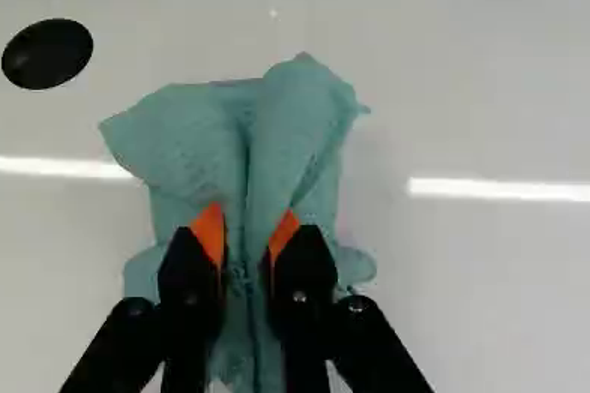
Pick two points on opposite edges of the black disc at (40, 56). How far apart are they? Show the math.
True size ≈ 8.7 cm
Endpoints: (6, 74), (88, 33)
Size in pixels = √((88 − 6)² + (74 − 33)²) = 92 px
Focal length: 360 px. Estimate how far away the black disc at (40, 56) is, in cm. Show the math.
Distance from the camera = focal length × true size ÷ size in pixels = 360 × 8.7 ÷ 92 = 34.0 cm
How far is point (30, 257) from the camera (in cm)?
26.7
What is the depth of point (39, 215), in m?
0.283
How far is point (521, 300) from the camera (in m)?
0.247
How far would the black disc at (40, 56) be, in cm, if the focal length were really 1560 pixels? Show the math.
Distance from the camera = focal length × true size ÷ size in pixels = 1560 × 8.7 ÷ 92 = 147.5 cm
